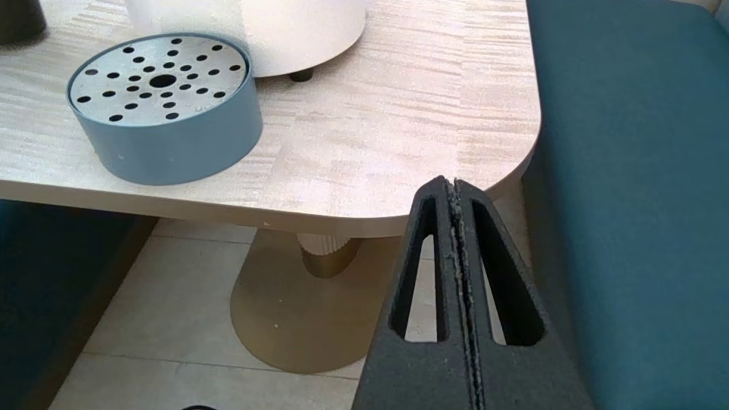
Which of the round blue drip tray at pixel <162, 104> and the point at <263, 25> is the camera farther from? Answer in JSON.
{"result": "point at <263, 25>"}
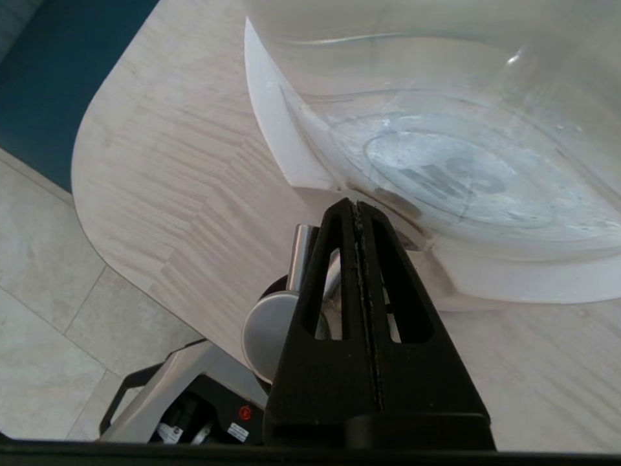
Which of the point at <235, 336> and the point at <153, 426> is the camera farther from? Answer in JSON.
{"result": "point at <153, 426>"}
